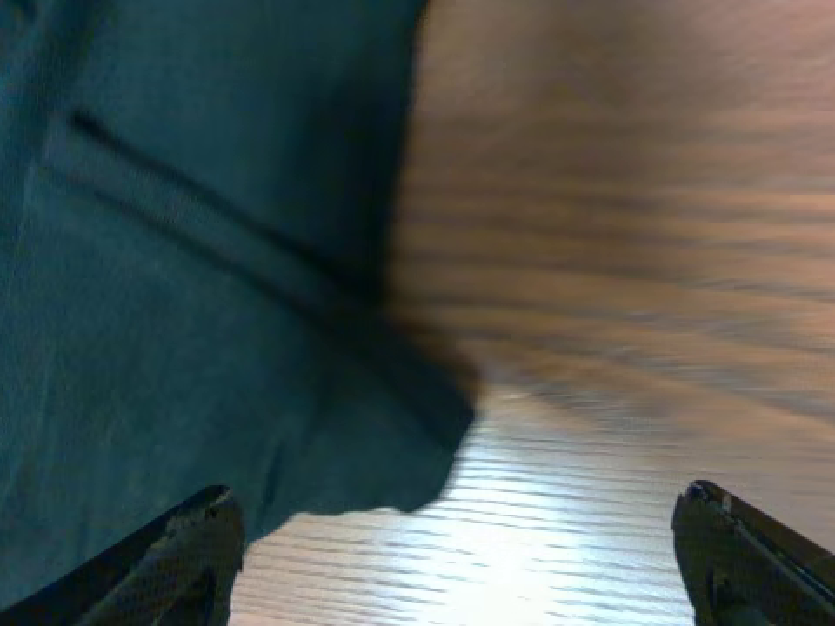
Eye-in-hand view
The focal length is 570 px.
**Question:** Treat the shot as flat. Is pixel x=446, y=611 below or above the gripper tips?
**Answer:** In the shot, pixel x=446, y=611 is below the gripper tips.

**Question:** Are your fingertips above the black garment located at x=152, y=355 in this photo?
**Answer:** No.

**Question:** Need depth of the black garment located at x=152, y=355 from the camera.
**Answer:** The depth is 0.175 m.

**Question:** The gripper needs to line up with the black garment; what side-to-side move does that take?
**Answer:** Roughly 0.095 m left.

